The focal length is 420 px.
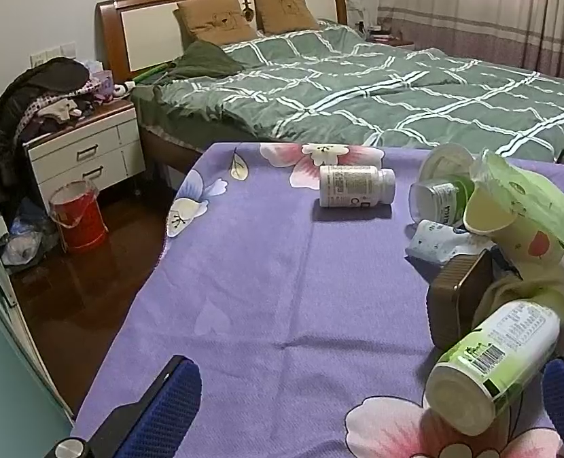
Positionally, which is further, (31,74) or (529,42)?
(529,42)

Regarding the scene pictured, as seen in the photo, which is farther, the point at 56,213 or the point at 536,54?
the point at 536,54

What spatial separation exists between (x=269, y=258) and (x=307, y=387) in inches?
6.15

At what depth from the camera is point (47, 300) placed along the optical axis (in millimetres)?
1523

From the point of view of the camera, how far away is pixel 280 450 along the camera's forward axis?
23.6cm

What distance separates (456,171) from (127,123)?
185.0 cm

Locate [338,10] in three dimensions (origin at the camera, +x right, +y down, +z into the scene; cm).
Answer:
(37.6, -172.1, 295.5)

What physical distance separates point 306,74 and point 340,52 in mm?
655

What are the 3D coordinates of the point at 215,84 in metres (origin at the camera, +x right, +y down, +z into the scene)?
(-0.301, -0.614, 1.715)

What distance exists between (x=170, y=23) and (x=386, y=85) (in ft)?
4.520

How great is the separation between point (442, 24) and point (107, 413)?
140.51 inches

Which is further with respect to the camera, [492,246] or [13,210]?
[13,210]

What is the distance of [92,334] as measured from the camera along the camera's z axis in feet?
4.463

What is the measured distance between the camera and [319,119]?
1.232 m

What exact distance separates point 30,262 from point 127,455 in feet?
6.563

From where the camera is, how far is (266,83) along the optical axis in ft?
5.492

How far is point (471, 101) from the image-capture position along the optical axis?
56.14 inches

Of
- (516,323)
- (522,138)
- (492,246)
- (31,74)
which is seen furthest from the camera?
(31,74)

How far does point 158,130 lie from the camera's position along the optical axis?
185.8 cm

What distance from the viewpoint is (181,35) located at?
2225 mm

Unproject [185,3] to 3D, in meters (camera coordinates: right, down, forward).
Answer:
(-0.608, -1.284, 2.130)

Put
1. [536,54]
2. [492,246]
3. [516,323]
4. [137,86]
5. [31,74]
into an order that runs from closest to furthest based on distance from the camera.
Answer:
[516,323]
[492,246]
[31,74]
[137,86]
[536,54]

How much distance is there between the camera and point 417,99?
1438mm
